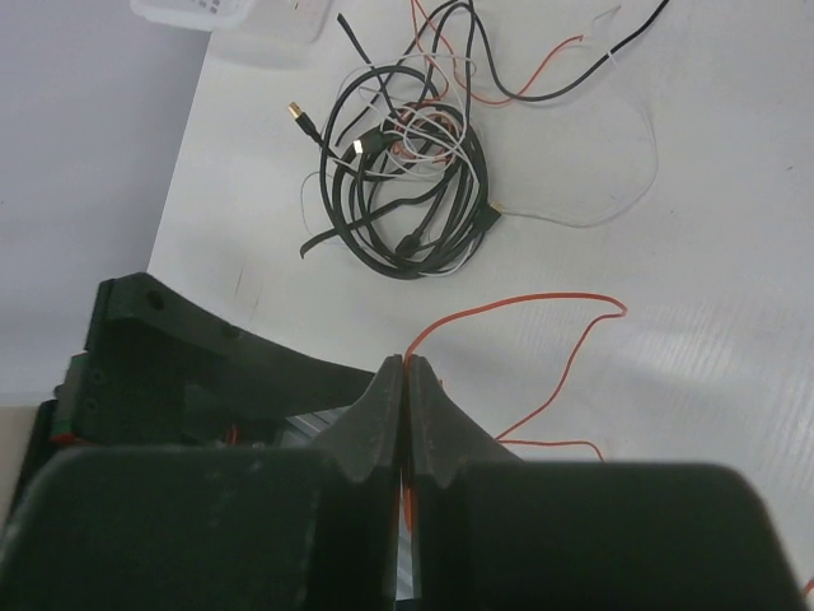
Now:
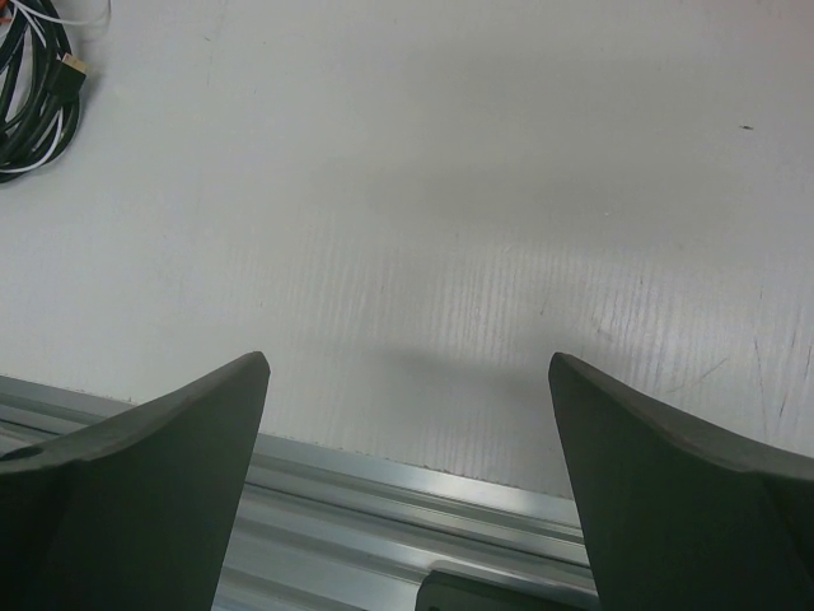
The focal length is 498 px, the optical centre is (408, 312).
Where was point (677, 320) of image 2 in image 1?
out of view
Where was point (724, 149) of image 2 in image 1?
out of view
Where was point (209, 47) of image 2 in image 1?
[612, 208]
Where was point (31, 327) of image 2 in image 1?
hidden
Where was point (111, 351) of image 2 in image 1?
hidden
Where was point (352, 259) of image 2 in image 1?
[728, 431]
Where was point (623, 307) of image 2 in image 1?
out of view
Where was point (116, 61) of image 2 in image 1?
[521, 202]
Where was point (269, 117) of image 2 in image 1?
[662, 283]
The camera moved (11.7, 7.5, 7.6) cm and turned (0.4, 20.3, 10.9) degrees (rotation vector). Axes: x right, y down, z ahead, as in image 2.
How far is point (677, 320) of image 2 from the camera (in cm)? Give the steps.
In image 1: out of view, so can't triangulate
Depth by eye ≈ 22.5 cm
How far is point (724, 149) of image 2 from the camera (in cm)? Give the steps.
In image 1: out of view, so can't triangulate
Depth by eye ≈ 22.2 cm
